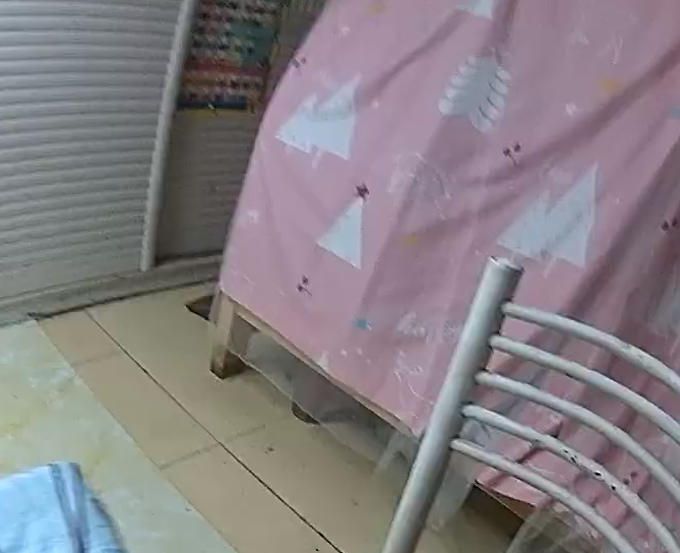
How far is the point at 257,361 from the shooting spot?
1.79 metres

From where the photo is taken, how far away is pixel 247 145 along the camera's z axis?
2.30 metres

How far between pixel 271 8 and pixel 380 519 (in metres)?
1.73

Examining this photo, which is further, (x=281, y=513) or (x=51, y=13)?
(x=51, y=13)

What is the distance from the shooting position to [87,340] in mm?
1821

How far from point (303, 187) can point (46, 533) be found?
1.27 metres

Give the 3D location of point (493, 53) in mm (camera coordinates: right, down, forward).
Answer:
(311, -492, 1257)

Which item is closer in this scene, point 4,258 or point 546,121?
point 546,121

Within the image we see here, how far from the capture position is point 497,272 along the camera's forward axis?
1.759 ft

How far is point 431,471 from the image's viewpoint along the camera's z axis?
22.99 inches

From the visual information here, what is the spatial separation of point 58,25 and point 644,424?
5.840 feet

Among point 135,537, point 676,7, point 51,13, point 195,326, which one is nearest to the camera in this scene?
point 676,7

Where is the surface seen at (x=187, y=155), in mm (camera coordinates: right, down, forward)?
(-530, -440, 2127)

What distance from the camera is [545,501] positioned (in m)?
1.07

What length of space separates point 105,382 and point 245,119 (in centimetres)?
108.7

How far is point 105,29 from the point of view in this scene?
5.423ft

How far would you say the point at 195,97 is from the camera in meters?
2.04

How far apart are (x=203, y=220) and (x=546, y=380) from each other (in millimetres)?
1518

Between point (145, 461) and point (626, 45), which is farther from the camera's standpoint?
point (145, 461)

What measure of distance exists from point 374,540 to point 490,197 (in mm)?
802

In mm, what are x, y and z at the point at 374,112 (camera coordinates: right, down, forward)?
(72, -378, 1396)

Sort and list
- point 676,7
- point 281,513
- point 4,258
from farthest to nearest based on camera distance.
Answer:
point 4,258 → point 281,513 → point 676,7

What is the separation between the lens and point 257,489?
1398mm
